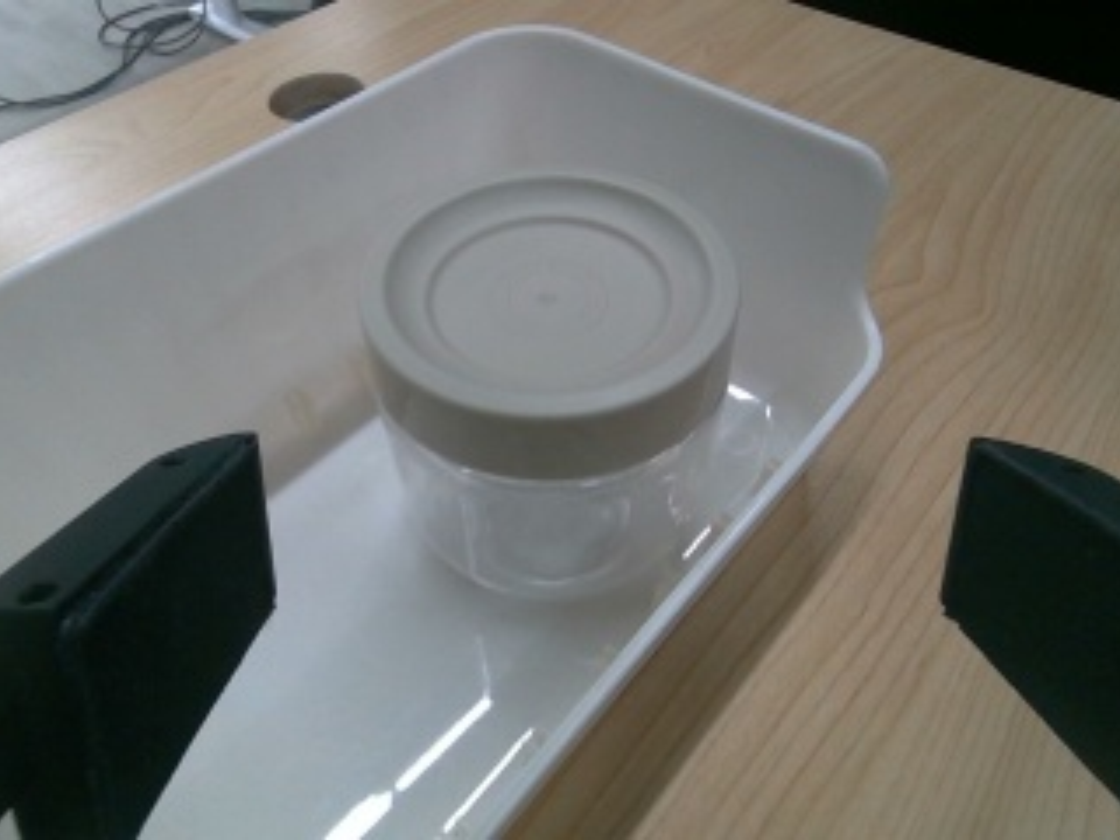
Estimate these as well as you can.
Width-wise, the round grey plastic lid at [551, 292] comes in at 0.07 metres.
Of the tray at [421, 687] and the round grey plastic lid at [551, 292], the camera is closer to the round grey plastic lid.
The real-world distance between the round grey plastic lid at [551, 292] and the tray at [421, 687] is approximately 0.11 metres.
